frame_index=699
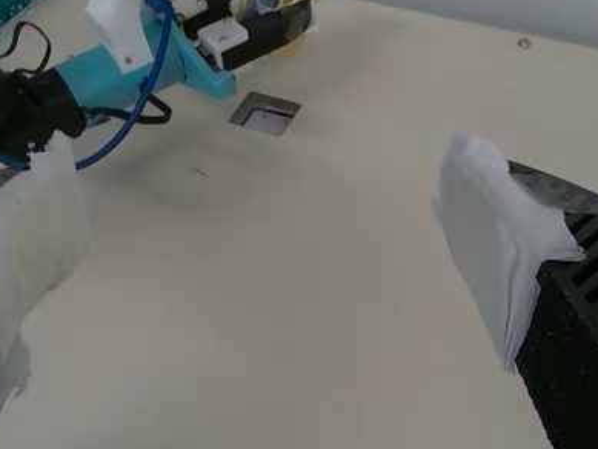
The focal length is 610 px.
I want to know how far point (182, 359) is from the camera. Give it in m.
Roughly 0.474 meters.
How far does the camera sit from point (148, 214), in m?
Roughly 0.558 meters.
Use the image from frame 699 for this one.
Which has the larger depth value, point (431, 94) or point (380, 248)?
Point (431, 94).
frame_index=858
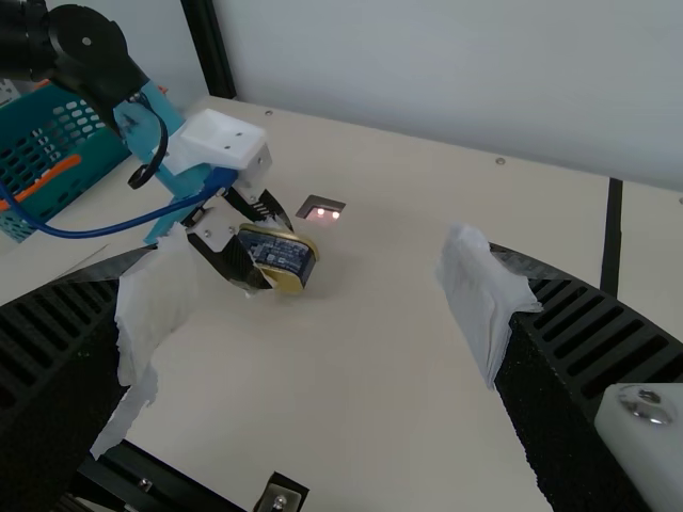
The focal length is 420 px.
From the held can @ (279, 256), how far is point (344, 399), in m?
Roughly 0.167 meters.
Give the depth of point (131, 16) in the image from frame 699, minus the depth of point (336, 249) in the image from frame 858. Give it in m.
-0.122 meters.
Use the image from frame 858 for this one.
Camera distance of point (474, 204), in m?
Roughly 0.612 meters.
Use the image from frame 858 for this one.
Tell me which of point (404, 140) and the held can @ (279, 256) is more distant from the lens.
Point (404, 140).
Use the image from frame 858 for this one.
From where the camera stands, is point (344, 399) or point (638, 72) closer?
Point (344, 399).
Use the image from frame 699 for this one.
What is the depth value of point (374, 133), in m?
Roughly 0.596 meters.
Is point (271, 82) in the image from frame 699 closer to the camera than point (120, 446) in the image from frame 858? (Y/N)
N.
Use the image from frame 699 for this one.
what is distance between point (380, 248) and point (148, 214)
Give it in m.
Roughly 0.214 meters.
